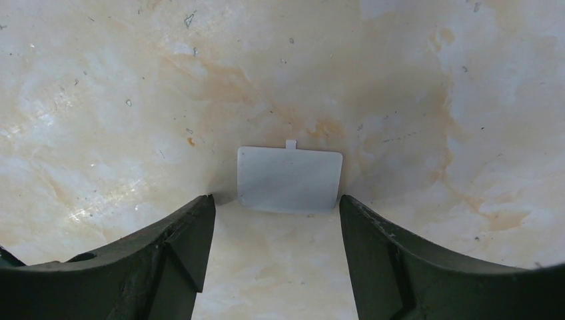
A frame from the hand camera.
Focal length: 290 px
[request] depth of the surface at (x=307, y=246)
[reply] 167mm, roughly.
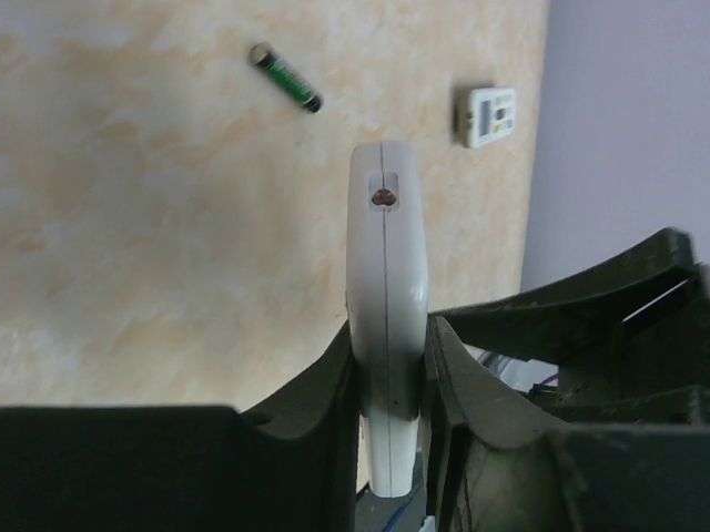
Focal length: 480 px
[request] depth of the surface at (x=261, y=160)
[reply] 221mm, roughly.
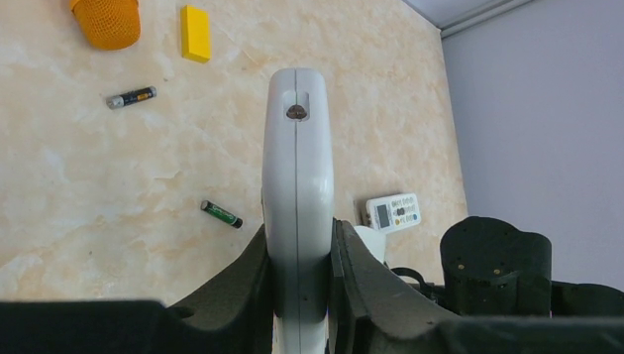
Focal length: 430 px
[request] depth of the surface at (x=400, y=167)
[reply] 676mm, roughly.
